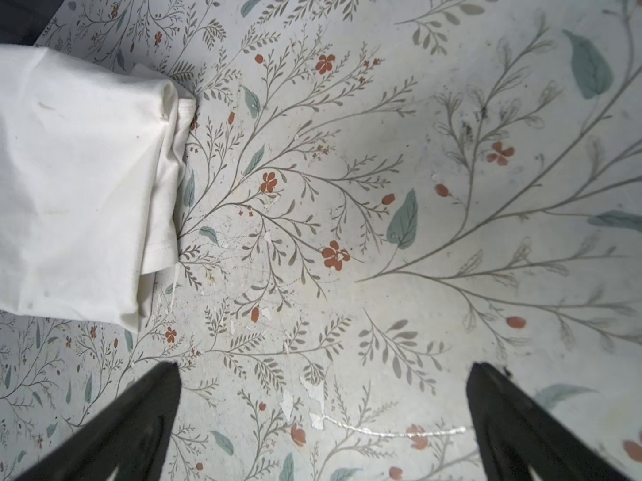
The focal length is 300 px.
> Compared with the jaws, is the white cloth seen at (49, 141) on the left or the right? Reply in plain English.
Compared with the jaws, the white cloth seen at (49, 141) is off to the left.
> How far in front of the tool tip does the white cloth seen at (49, 141) sit along the approach axis, ignoring sideways offset? Reply in plain English.
To be level with the white cloth seen at (49, 141), the gripper must still advance 19.1 cm.
> How far is the white cloth seen at (49, 141) from the tool's pointing line, up or down, in the wrist camera image? Reply in plain English.
On the wrist cam picture, the white cloth seen at (49, 141) is away from where the fingers aim, vertically, by 2.2 cm up.
